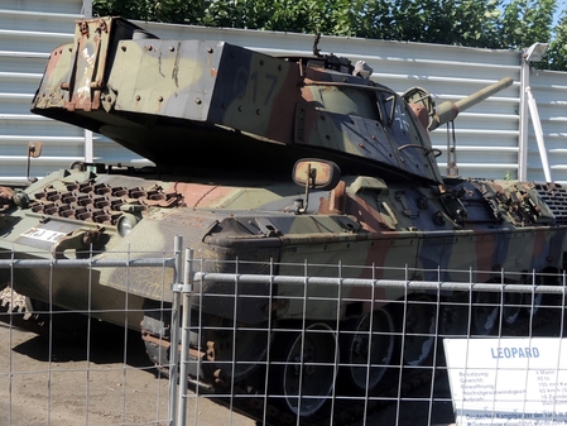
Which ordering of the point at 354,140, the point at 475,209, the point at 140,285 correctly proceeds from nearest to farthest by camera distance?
the point at 140,285 → the point at 354,140 → the point at 475,209

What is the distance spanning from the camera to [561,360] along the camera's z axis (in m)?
4.80

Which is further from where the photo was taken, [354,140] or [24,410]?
[354,140]

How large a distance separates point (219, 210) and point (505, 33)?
14.4m

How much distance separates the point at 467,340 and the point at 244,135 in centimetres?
317

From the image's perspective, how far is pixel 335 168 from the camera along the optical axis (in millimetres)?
5998

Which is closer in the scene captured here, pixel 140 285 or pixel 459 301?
pixel 140 285

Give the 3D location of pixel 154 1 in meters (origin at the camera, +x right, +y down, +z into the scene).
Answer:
(-2.37, -3.88, 13.86)

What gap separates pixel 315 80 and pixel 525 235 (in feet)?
12.3

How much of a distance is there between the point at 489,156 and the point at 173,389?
1131cm

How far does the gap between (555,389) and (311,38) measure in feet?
29.5

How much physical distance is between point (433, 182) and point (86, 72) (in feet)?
12.6

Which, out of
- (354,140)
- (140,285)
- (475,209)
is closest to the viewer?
(140,285)

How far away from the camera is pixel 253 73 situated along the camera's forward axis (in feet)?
22.1

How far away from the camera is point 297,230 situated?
575 centimetres

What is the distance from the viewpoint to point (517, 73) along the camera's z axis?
1431 centimetres

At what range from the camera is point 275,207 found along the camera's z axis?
6266 millimetres

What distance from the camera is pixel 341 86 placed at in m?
7.54

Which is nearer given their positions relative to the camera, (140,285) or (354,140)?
(140,285)

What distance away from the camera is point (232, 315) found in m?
5.09

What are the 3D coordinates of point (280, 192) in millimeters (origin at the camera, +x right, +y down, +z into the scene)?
(-22, -176, 6575)

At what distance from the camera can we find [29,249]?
6.36 meters

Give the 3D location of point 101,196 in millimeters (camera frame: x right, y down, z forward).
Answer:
(-1680, -152, 6954)
